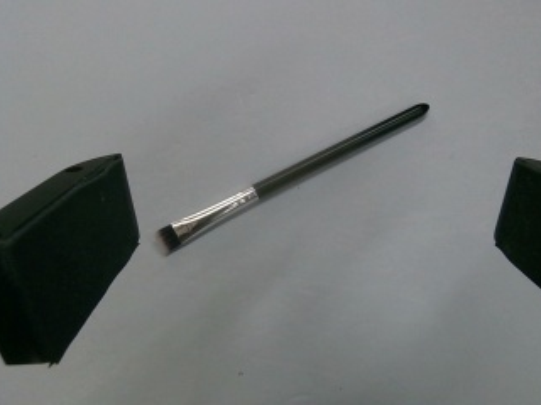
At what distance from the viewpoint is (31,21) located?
0.214m

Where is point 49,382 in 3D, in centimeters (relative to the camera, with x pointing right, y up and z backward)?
(-8.5, -7.0, -14.7)

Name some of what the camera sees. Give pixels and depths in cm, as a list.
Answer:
- brush (293, 172): 17.7 cm

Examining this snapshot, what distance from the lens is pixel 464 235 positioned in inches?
6.48

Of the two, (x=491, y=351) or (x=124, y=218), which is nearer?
(x=124, y=218)

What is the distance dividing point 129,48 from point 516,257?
0.208m

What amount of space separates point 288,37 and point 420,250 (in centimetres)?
13.7

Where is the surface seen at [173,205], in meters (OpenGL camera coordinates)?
(-0.044, -0.001, -0.173)

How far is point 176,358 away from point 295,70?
0.501 ft

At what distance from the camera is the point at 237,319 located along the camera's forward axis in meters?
0.154

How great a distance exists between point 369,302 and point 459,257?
0.155ft

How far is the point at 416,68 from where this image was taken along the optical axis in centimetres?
19.9

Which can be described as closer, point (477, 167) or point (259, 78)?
point (477, 167)

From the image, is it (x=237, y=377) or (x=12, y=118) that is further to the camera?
(x=12, y=118)

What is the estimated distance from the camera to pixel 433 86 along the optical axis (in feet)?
0.637

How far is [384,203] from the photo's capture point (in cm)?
17.1

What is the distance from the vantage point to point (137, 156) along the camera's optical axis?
0.182 m

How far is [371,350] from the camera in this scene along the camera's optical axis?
0.487 feet
